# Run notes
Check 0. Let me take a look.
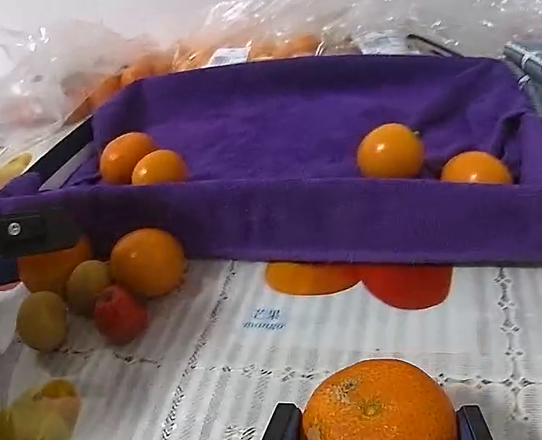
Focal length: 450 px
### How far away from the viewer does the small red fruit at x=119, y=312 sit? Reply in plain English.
The estimated depth of the small red fruit at x=119, y=312 from the camera is 0.183 metres.

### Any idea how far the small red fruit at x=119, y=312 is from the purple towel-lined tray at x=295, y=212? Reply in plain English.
From the small red fruit at x=119, y=312 to the purple towel-lined tray at x=295, y=212 it is 0.086 metres.

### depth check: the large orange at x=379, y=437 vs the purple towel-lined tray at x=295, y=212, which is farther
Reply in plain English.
As for the large orange at x=379, y=437 and the purple towel-lined tray at x=295, y=212, the farther away is the purple towel-lined tray.

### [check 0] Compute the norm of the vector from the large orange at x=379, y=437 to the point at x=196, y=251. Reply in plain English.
The point at x=196, y=251 lies at a distance from the large orange at x=379, y=437 of about 0.148 metres.

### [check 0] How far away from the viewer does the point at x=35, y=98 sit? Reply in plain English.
From the lens, the point at x=35, y=98 is about 0.439 metres away.

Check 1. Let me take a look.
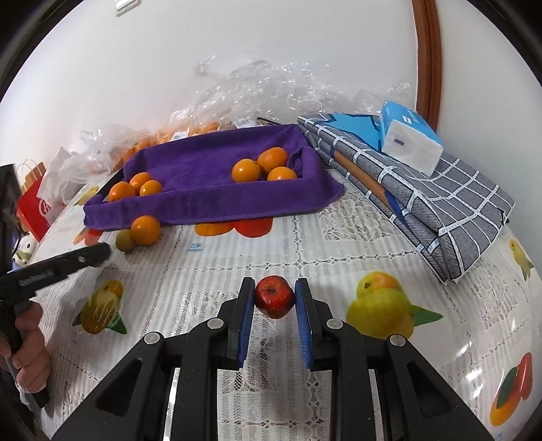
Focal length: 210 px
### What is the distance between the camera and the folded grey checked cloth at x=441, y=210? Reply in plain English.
The photo places the folded grey checked cloth at x=441, y=210 at a depth of 0.153 metres.

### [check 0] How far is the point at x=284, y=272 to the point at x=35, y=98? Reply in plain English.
A string stretched from the point at x=284, y=272 to the point at x=35, y=98 would measure 0.395 metres.

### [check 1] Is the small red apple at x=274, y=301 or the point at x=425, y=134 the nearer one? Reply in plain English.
Checking the small red apple at x=274, y=301 against the point at x=425, y=134, the one with less depth is the small red apple at x=274, y=301.

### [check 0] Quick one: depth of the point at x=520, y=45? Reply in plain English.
The depth of the point at x=520, y=45 is 0.281 metres.

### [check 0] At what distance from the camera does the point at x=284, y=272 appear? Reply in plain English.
In camera coordinates, the point at x=284, y=272 has a depth of 0.203 metres.

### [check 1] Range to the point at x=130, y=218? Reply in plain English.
Relative to the camera, the point at x=130, y=218 sits at a depth of 0.209 metres.

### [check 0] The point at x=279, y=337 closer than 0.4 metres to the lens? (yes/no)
Yes.

